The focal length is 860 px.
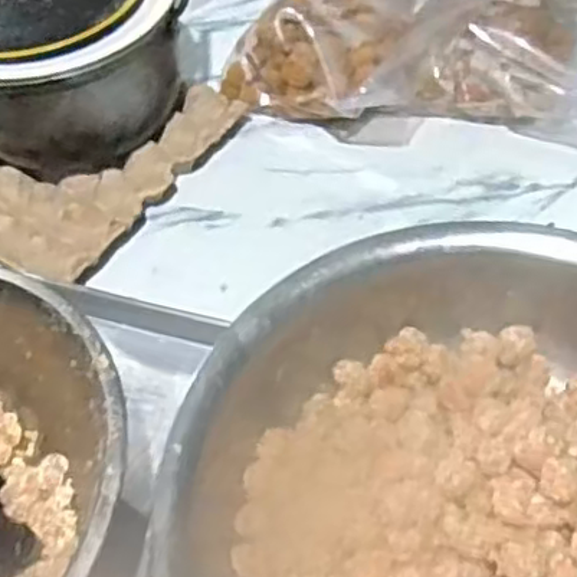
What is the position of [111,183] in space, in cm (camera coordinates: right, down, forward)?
(-17.3, -10.3, 83.5)

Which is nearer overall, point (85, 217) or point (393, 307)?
point (393, 307)

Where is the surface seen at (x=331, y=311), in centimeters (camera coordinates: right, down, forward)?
(3.3, 1.7, 65.7)

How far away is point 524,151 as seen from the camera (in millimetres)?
862

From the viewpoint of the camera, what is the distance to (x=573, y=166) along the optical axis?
0.837 meters

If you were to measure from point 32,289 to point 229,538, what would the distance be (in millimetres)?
227

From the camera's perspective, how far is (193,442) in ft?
1.865

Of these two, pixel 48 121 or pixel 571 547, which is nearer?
pixel 571 547

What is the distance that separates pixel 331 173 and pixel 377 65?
0.118 m

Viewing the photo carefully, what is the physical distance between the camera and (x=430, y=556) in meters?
0.553

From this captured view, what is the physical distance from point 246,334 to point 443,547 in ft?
0.626

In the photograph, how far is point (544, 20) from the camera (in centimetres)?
88.6

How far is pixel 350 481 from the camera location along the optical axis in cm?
59.7

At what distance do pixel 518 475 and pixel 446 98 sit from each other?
42.0 centimetres

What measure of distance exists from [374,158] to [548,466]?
411 mm

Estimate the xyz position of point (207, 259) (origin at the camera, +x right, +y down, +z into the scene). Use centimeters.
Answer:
(-7.7, -2.8, 82.3)

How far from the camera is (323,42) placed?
0.849m

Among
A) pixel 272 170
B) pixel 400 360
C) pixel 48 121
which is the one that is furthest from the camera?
pixel 272 170

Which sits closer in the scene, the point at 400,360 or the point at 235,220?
the point at 400,360

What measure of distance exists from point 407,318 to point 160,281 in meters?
0.252

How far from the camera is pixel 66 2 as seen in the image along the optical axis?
798 mm

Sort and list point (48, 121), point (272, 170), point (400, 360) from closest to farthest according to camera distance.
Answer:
point (400, 360)
point (48, 121)
point (272, 170)

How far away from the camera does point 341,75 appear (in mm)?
850
